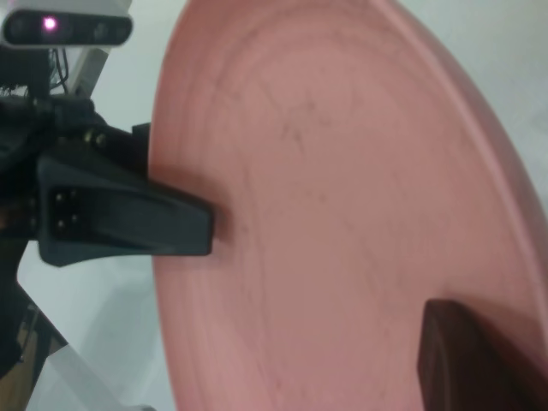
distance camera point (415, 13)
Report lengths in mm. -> approx. 416 mm
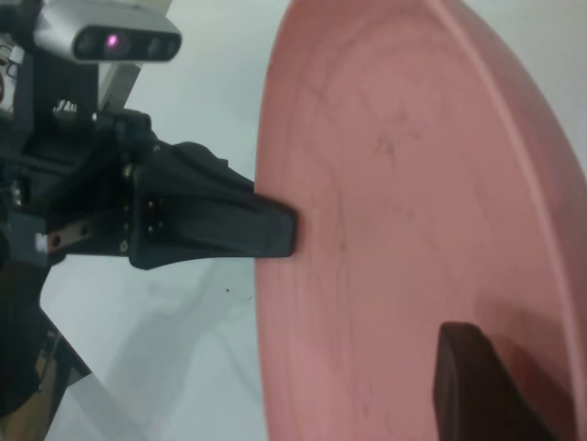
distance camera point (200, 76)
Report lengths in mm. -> approx. 691 mm
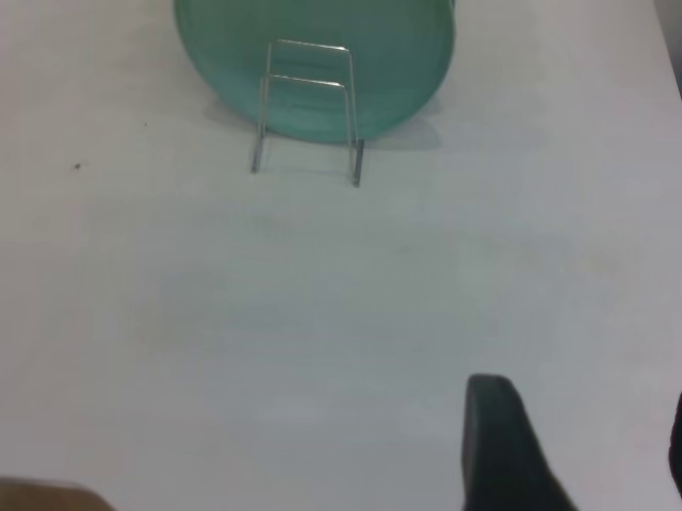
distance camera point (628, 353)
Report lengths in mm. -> approx. 463 mm
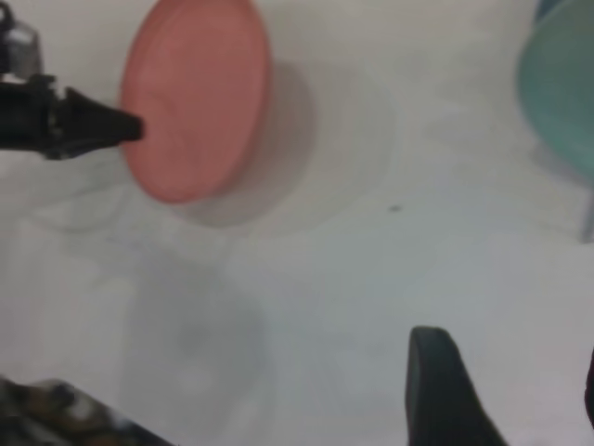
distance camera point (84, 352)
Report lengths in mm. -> approx. 529 mm
